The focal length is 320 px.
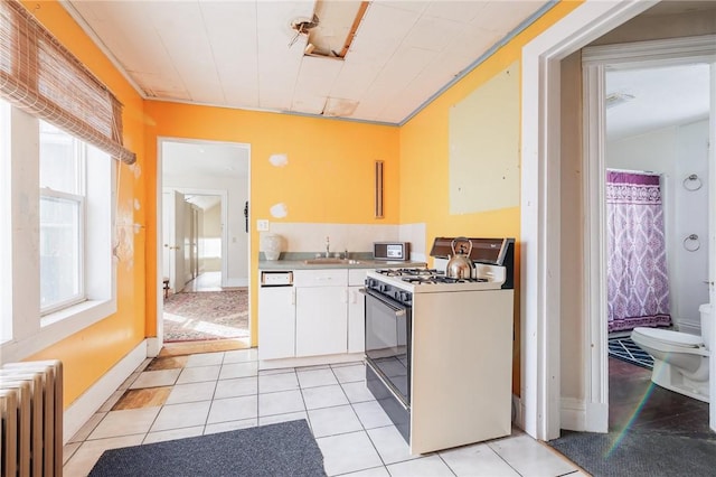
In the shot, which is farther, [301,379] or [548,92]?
[301,379]

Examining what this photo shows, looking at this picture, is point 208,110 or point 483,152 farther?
point 208,110

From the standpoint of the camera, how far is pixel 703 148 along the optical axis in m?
3.48

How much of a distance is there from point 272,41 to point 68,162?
5.03ft

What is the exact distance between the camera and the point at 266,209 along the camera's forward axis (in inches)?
126

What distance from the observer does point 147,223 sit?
2949mm

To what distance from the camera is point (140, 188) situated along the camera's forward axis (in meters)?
2.80

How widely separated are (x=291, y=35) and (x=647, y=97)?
10.5 feet

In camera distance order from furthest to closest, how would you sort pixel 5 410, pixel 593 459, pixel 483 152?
pixel 483 152 > pixel 593 459 > pixel 5 410

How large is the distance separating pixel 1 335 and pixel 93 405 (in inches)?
37.6

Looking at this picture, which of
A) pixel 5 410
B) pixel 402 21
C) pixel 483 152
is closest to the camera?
pixel 5 410

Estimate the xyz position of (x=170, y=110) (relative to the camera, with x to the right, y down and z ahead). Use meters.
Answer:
(-1.77, -1.21, 3.00)

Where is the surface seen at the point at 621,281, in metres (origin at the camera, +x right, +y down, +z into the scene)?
(3.04, 0.50, 3.67)

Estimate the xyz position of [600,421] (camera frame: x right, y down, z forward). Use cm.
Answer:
(138, 104, 181)

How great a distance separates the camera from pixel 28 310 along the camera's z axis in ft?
4.77

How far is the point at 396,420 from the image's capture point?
1.84m

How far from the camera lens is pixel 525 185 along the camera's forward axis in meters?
1.84

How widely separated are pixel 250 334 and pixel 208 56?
2.44 meters

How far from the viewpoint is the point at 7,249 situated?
1348 mm

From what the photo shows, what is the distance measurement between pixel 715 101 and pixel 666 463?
196cm

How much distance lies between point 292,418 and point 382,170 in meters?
2.55

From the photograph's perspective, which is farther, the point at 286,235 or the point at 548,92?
the point at 286,235

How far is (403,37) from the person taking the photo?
2.03 m
